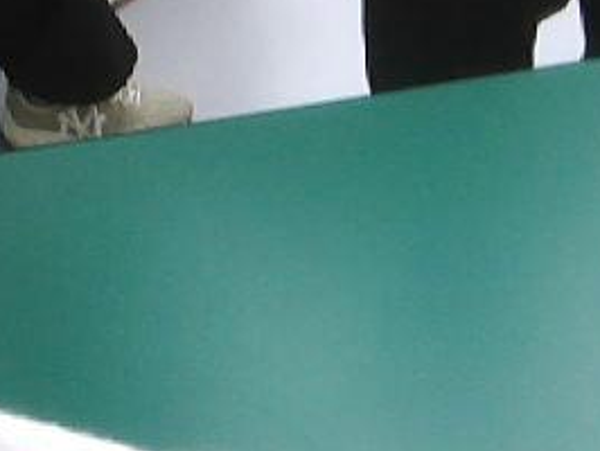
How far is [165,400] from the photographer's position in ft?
1.665

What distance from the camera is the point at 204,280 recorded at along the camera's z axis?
1.818 feet

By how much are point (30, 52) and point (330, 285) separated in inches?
44.13

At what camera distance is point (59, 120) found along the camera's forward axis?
1.692 m

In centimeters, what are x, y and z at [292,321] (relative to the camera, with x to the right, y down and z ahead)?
(-0.4, 4.6, 53.6)

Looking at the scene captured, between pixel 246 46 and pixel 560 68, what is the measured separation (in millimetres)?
1317

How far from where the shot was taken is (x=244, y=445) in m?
0.491

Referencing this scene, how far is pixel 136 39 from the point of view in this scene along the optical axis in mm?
1942

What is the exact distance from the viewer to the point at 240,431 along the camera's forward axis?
19.52 inches

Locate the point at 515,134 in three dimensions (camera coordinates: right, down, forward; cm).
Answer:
(11.6, -4.9, 61.2)

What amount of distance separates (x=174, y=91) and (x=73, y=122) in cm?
21.8

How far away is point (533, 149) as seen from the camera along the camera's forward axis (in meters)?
0.604

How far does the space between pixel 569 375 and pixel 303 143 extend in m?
0.196

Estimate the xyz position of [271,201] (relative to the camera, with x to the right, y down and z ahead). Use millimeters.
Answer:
(-15, -12, 588)

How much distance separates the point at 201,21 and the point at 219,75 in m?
0.147

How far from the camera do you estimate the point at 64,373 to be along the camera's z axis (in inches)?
20.43

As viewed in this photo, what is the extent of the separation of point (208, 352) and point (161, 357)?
0.074ft

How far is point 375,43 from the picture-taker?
3.334 feet
